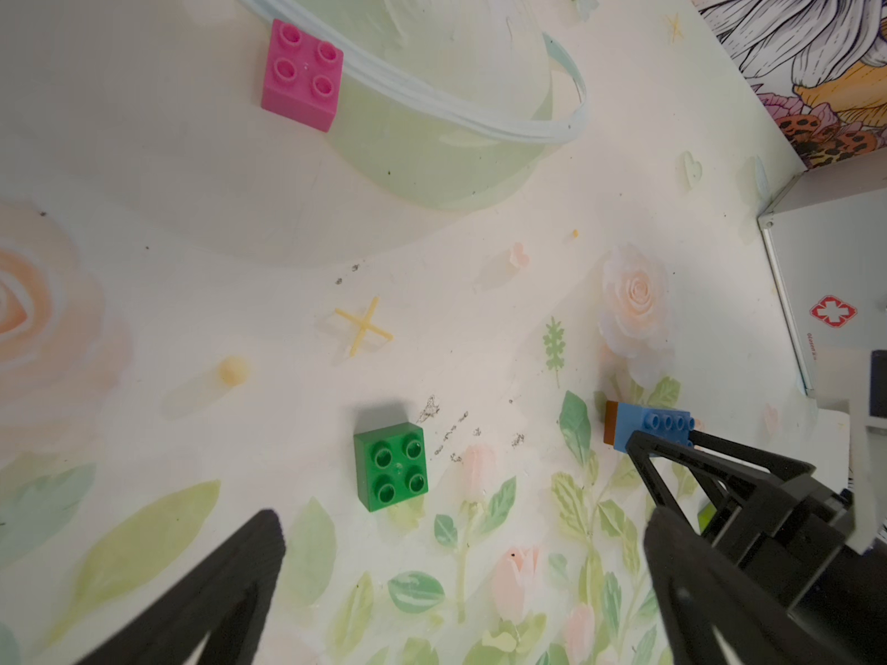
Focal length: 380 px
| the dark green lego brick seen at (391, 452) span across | 0.034 m |
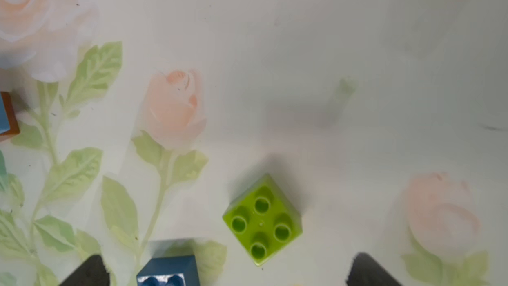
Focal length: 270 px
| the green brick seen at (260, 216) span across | 0.035 m |
